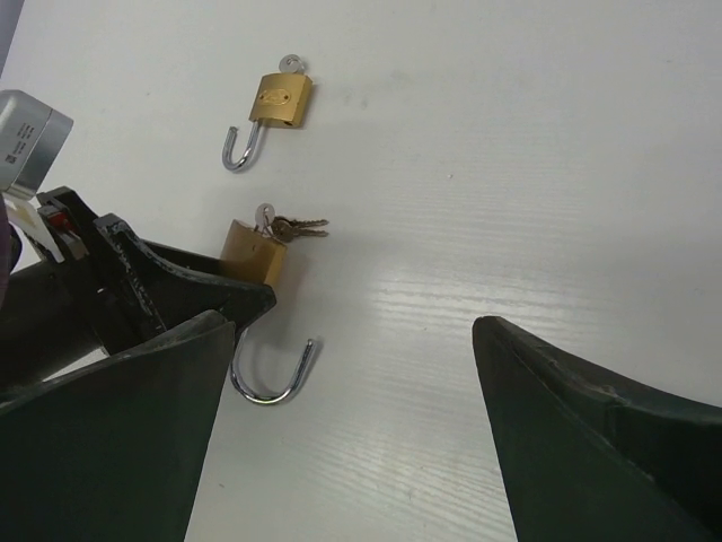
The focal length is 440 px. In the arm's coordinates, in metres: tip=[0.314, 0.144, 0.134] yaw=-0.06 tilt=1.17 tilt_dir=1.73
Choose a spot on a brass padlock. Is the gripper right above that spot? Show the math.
Brass padlock: at (284, 93)
Where the gripper would land: (454, 346)
Gap right in the image ≈ -0.119 m
Gap up in the image ≈ 0.198 m
Image right, in the arm's axes = (cos(yaw), sin(yaw)) = (cos(-0.06), sin(-0.06)) = (0.998, -0.060)
Image up, in the arm's axes = (-sin(yaw), cos(yaw)) = (0.060, 0.998)
Move = gap right × image right + gap up × image up = -0.119 × (0.998, -0.060) + 0.198 × (0.060, 0.998) = (-0.107, 0.205) m
New position = tip + move = (0.314, 0.144) + (-0.107, 0.205) = (0.207, 0.349) m
Length of the move = √((-0.107)² + 0.205²) = 0.231 m
Lined up (within 0.02 m)? 0.231 ≥ 0.02, so no
